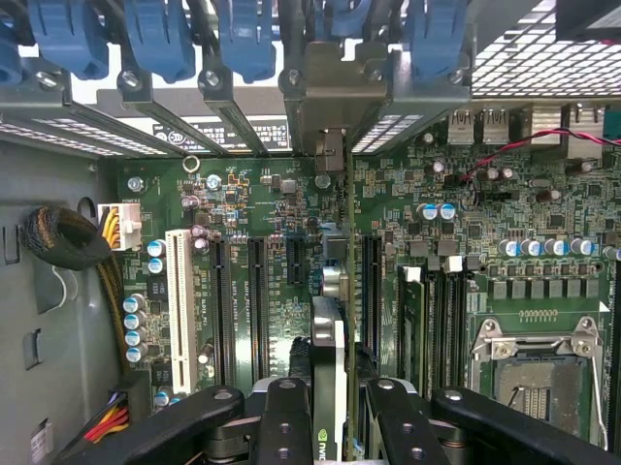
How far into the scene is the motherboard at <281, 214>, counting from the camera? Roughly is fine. Approximately 21 centimetres.
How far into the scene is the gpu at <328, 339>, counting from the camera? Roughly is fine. Approximately 14 centimetres.
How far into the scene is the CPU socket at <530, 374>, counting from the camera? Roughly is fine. Approximately 21 centimetres.
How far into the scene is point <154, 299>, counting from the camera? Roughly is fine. Approximately 21 centimetres.
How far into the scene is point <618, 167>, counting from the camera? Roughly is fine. Approximately 21 centimetres.
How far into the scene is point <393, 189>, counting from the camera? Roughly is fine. Approximately 21 centimetres.
